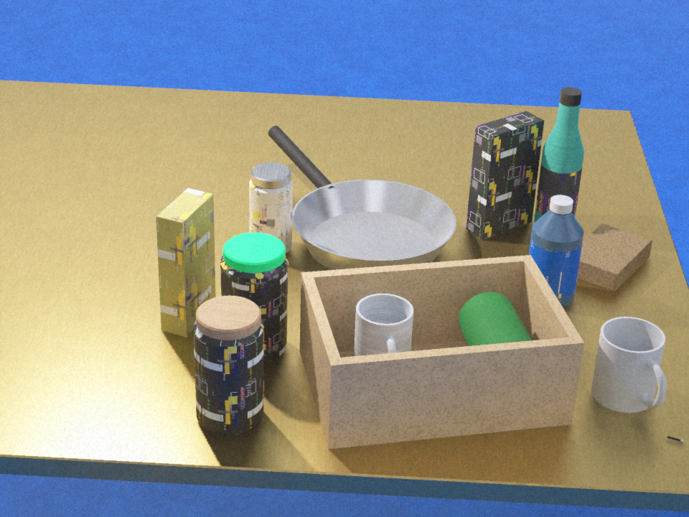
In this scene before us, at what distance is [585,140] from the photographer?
228.2 cm

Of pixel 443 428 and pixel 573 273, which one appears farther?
pixel 573 273

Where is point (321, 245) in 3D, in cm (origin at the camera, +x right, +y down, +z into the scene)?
(-3.3, -1.8, 193.9)

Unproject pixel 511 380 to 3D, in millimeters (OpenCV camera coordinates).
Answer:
(195, 142, 1549)

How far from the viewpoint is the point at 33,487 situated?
2413 mm

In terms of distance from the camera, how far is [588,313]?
71.48 inches

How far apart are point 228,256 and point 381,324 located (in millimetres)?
206

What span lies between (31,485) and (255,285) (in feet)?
3.272

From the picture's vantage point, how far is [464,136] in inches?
89.80

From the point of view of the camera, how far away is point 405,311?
5.381 ft

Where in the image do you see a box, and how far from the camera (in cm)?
[611,256], 189.0 cm

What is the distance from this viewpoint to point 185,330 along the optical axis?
172.9cm

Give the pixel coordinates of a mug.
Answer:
(629,370)

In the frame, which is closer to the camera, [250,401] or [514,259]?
[250,401]

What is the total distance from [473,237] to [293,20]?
2613mm

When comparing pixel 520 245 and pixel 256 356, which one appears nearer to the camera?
pixel 256 356

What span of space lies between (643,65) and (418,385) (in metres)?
2.926

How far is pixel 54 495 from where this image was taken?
2399mm

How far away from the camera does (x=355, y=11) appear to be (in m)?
4.543
